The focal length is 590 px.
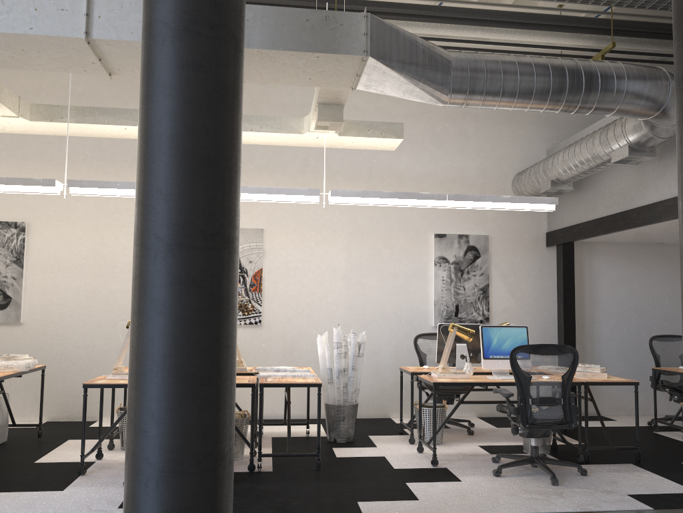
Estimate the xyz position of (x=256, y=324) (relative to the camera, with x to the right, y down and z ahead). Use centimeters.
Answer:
(-105, 73, 728)

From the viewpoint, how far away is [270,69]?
4122mm

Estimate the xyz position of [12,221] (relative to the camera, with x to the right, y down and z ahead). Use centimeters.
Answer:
(-391, -52, 702)

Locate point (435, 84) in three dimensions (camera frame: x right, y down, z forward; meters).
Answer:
(0.65, -1.25, 4.08)

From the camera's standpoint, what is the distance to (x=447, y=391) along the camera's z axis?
21.4 ft

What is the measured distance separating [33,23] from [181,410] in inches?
103

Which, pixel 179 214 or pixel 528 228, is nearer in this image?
pixel 179 214

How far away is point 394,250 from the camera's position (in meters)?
7.56

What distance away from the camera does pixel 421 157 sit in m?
7.69

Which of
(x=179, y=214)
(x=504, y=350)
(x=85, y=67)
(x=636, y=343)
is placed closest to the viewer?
(x=179, y=214)

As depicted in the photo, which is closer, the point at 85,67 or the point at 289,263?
the point at 85,67

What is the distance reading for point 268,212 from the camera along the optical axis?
7.39m

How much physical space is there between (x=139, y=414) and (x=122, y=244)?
479 centimetres

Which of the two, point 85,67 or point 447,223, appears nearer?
point 85,67

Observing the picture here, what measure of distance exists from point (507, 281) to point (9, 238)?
6.14m

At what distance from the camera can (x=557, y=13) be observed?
7.68 m

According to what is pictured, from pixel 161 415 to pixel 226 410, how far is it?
1.03 ft

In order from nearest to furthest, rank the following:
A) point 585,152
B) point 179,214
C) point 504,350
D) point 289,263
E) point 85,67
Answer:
1. point 179,214
2. point 85,67
3. point 504,350
4. point 585,152
5. point 289,263

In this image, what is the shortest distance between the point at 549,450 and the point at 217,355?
413 centimetres

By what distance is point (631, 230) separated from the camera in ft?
22.2

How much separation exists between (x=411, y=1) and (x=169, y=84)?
5.47 meters

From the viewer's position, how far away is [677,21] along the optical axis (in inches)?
140

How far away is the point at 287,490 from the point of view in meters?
4.37
